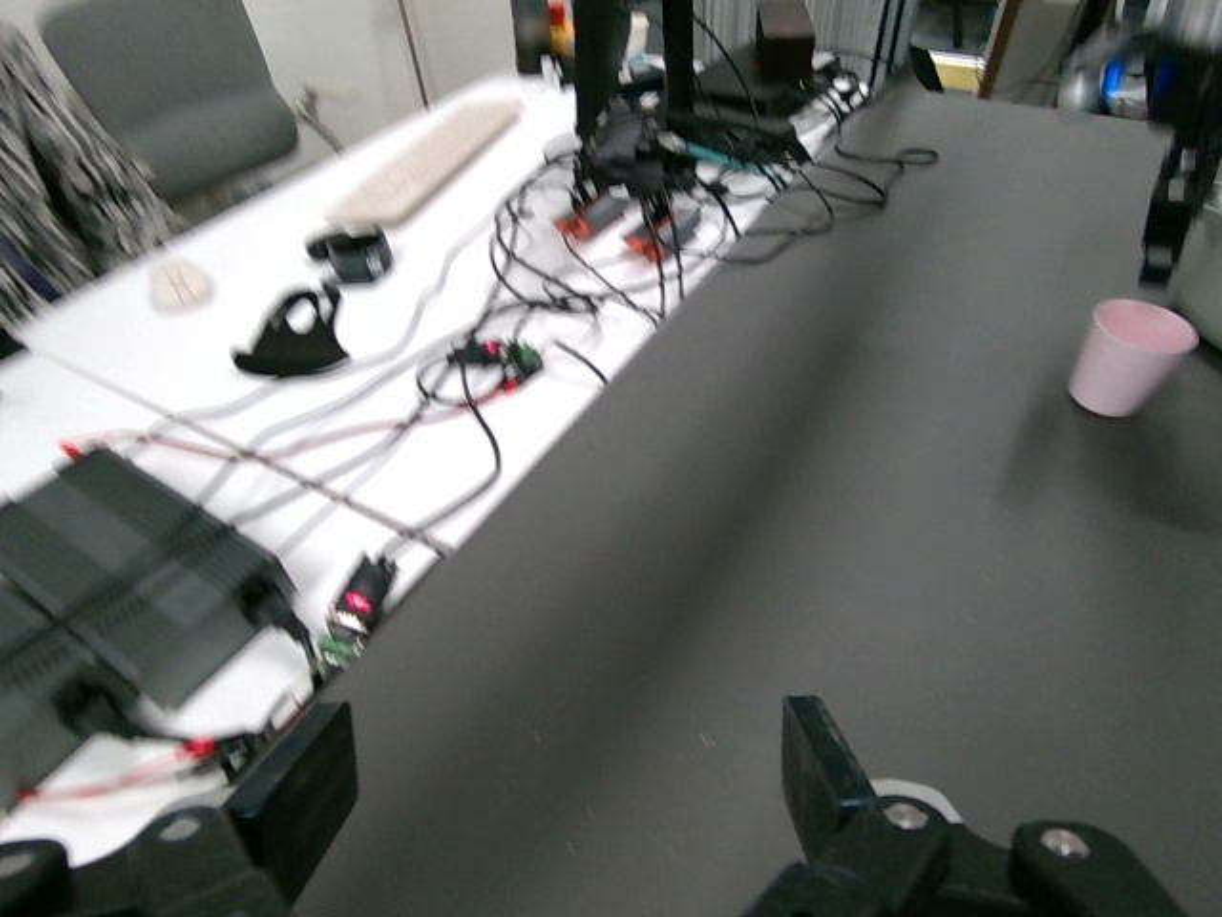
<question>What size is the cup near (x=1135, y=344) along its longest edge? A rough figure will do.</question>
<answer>4 in</answer>
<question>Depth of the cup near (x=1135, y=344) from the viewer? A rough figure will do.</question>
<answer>25 in</answer>
